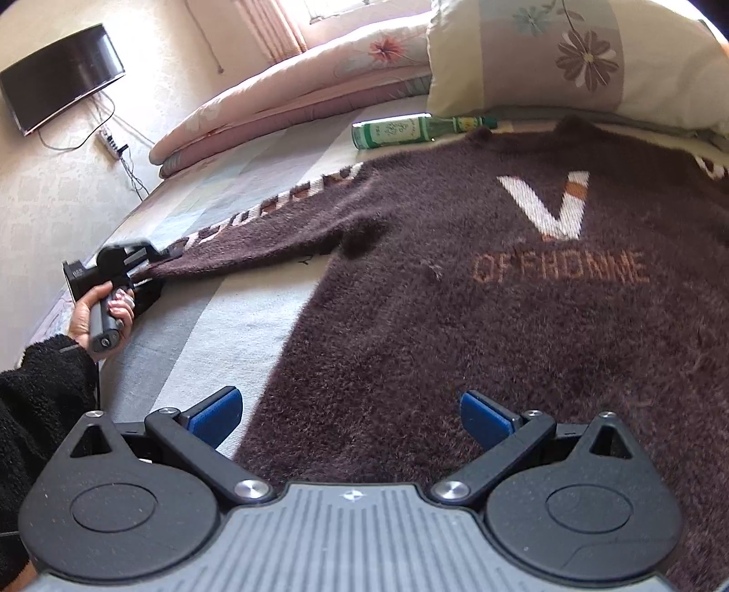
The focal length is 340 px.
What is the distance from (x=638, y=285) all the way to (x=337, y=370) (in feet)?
0.787

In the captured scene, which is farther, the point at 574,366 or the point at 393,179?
the point at 393,179

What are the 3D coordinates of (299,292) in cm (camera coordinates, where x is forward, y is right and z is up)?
(33.3, -5.4, 1.8)

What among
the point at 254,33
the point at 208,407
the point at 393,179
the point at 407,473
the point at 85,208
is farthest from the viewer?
the point at 254,33

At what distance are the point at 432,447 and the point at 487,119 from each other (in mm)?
505

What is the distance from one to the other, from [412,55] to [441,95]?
0.226 m

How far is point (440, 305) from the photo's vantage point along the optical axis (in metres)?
0.246

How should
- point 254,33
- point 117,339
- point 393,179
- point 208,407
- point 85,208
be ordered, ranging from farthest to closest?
point 254,33 > point 85,208 > point 393,179 > point 117,339 > point 208,407

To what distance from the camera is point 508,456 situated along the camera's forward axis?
0.067 m

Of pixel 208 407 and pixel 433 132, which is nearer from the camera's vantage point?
pixel 208 407

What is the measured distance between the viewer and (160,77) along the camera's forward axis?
62.00 inches

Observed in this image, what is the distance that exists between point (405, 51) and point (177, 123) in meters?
1.891

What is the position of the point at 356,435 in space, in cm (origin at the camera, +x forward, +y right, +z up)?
(20.1, 0.2, -7.8)

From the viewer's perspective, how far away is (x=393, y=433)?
19.2 centimetres

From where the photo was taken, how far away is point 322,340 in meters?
0.260

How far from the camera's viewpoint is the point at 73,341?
0.949 ft

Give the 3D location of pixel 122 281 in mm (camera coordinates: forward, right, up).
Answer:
(382, -315, 39)

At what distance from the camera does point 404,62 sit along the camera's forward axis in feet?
2.011

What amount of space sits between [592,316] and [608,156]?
25.5 cm

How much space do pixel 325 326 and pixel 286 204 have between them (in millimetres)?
254

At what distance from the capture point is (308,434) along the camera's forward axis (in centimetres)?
21.4

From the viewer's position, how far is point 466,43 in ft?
1.338

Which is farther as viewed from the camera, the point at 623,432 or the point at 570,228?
the point at 570,228
